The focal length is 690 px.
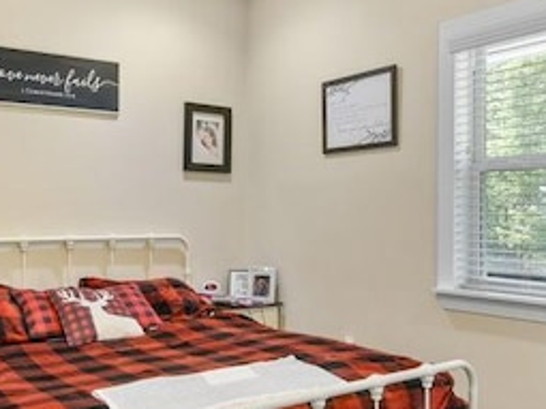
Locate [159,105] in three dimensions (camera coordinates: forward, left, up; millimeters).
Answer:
(4222, 700, 585)

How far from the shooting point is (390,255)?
3.68 m

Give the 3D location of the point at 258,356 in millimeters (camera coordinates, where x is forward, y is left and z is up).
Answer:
(2719, 64, -615)

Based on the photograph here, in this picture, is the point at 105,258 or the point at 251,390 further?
the point at 105,258

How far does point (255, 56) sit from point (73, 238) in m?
1.72

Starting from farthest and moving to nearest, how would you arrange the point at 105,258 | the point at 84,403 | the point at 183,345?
the point at 105,258, the point at 183,345, the point at 84,403

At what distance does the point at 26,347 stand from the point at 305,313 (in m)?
1.83

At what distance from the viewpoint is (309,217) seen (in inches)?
164

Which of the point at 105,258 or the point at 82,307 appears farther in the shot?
the point at 105,258

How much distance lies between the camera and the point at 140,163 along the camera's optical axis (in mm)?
4108

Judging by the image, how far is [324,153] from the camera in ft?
13.4

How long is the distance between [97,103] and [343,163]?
1.44m

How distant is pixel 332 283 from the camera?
3984mm

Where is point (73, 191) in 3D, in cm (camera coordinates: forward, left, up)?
(382, 113, 7)

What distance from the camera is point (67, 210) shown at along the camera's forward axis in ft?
12.4

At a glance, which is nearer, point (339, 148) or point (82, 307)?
point (82, 307)

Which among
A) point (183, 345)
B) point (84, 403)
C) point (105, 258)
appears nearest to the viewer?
point (84, 403)

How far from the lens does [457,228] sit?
3383mm

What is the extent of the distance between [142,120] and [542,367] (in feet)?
8.36

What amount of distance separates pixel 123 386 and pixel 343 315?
1.94 metres

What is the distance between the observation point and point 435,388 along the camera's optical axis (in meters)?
2.42

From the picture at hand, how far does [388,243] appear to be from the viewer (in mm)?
3692

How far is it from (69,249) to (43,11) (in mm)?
1297
